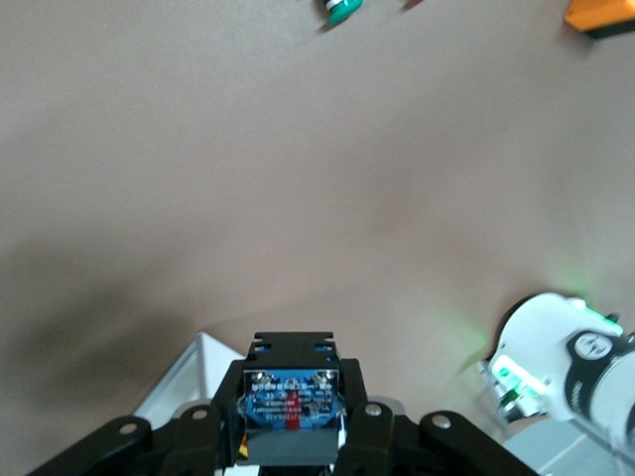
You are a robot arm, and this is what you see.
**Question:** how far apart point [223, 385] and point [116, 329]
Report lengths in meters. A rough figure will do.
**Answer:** Roughly 0.34 meters.

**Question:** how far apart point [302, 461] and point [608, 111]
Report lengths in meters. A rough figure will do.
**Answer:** Roughly 0.64 meters.

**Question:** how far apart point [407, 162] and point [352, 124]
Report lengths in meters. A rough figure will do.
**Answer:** Roughly 0.09 meters.

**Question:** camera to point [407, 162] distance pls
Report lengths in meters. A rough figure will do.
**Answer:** Roughly 0.47 meters.

